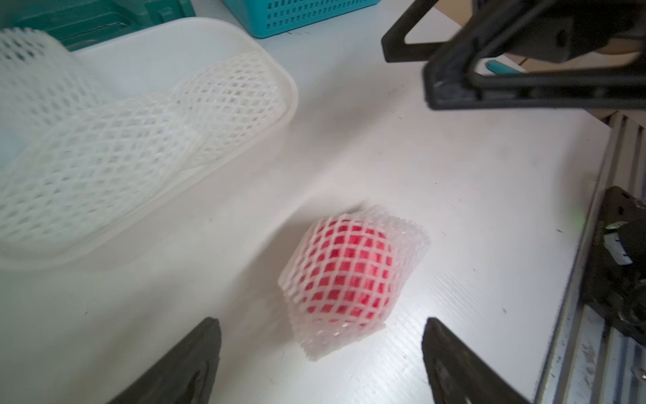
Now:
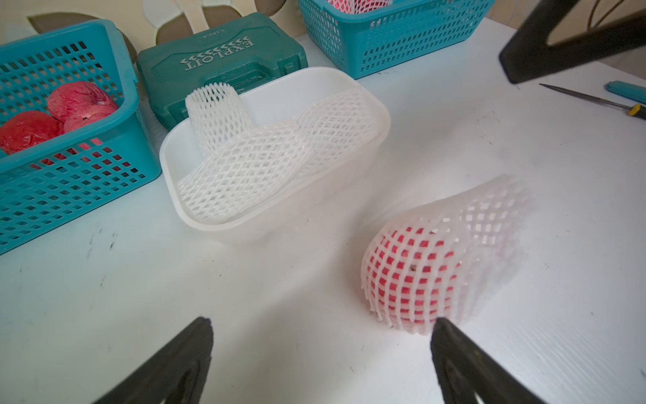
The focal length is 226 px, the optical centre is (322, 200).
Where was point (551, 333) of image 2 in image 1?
[446, 294]
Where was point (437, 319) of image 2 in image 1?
on the gripper
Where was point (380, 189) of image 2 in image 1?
[295, 173]
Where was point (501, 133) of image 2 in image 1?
[408, 107]
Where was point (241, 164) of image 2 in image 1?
[87, 160]
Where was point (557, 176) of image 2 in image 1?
[451, 149]
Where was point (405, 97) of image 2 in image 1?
[319, 64]
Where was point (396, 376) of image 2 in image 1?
[317, 374]
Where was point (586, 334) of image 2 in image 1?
[470, 289]
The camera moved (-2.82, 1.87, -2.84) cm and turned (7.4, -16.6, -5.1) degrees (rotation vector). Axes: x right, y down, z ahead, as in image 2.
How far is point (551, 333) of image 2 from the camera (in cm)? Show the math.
Match in image 1: (446, 294)
Lens distortion: small, but non-square pixels can throw off triangulation
Estimated depth ~ 19.7 cm
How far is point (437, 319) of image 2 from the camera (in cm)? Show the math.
Match in image 1: it moves with the camera, so can't triangulate
Estimated depth ~ 9.2 cm
